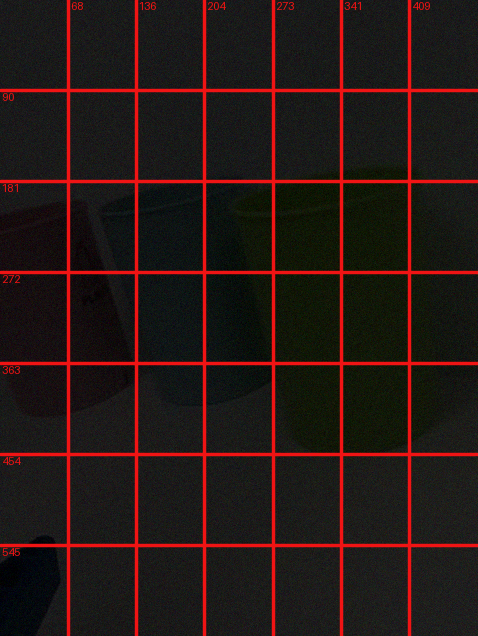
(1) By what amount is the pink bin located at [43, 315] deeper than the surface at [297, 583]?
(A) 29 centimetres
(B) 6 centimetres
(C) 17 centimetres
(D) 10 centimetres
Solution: (A)
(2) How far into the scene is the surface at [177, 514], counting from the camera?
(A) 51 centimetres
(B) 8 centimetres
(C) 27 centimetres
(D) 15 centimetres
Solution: (A)
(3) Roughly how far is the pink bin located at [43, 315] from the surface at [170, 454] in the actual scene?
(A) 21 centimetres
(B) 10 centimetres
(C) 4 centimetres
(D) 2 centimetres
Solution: (A)
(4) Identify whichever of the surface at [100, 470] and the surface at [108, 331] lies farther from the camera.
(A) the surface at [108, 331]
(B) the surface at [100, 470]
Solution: (A)
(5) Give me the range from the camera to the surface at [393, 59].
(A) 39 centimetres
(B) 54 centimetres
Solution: (B)
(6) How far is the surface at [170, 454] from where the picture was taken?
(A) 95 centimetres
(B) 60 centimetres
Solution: (B)
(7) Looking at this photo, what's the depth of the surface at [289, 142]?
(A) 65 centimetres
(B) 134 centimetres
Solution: (A)
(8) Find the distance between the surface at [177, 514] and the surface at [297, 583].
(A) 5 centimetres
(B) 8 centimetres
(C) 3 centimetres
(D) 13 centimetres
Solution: (D)
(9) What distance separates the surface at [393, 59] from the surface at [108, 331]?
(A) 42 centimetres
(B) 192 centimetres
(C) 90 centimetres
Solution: (A)
